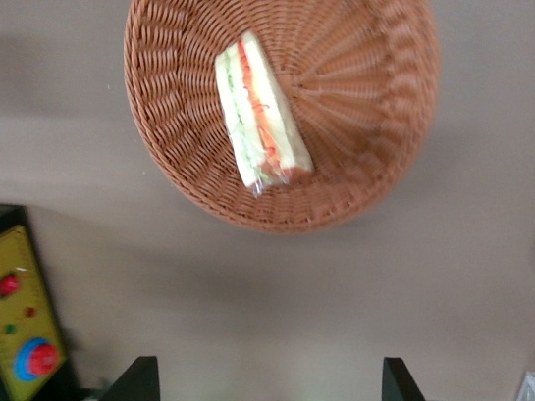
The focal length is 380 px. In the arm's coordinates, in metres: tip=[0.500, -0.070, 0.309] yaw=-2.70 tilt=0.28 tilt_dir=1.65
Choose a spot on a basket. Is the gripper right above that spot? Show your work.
Basket: pixel (379, 119)
Going straight down, the gripper lands at: (315, 178)
Error right in the image ≈ 0.068 m
Error up in the image ≈ 0.066 m
Image right, in the arm's axes = (cos(yaw), sin(yaw)) = (cos(-2.70), sin(-2.70)) = (-0.904, -0.427)
Image up, in the arm's axes = (-sin(yaw), cos(yaw)) = (0.427, -0.904)
Move = error right × image right + error up × image up = 0.068 × (-0.904, -0.427) + 0.066 × (0.427, -0.904) = (-0.033, -0.089) m
Goal = tip + move = (0.500, -0.070) + (-0.033, -0.089) = (0.467, -0.159) m
Length of the move = √((-0.033)² + (-0.089)²) = 0.095 m
Lined up (within 0.02 m)? 0.095 ≥ 0.02, so no
